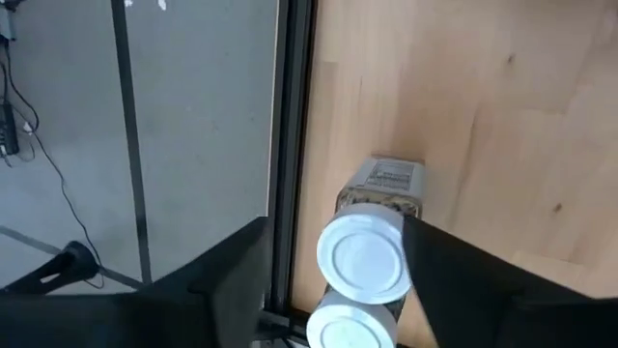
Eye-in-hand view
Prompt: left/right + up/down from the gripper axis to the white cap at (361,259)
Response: 1.1 centimeters right / 2.2 centimeters down.

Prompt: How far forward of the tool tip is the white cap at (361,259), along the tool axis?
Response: 1.6 centimeters.

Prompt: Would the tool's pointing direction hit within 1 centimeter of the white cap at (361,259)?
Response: No.

